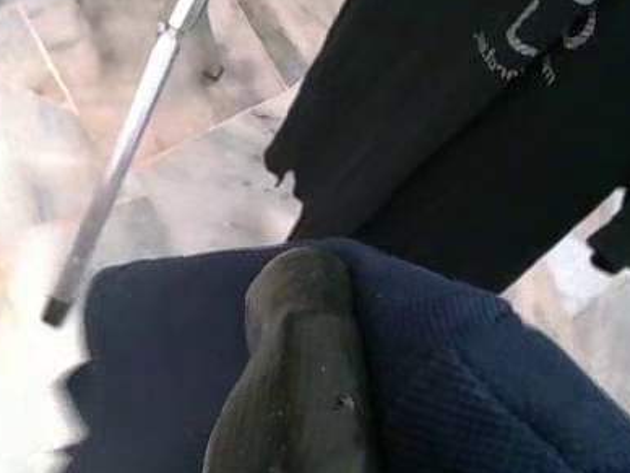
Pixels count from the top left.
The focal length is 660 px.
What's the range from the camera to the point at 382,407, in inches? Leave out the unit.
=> 2.7
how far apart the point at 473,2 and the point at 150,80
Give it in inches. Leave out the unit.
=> 12.8
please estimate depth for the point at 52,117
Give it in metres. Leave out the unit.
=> 0.857
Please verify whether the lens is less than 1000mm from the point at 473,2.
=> Yes.
